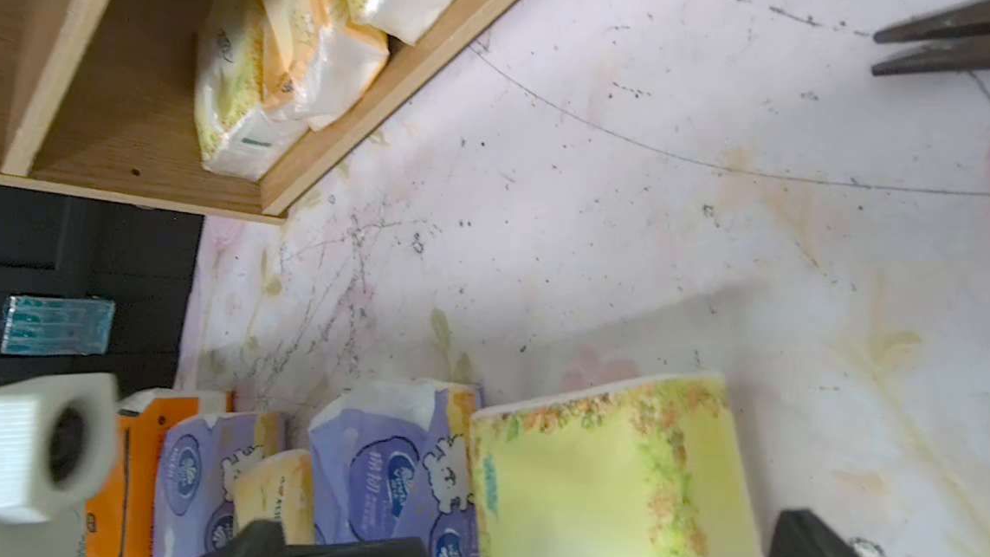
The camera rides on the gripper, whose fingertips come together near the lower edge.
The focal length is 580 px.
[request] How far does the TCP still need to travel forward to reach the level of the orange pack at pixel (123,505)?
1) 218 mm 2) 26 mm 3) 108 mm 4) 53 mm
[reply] 1
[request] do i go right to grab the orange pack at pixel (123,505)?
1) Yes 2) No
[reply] 2
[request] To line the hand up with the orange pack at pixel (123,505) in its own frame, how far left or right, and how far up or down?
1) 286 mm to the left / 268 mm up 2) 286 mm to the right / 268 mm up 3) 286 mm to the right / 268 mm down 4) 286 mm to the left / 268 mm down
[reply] 4
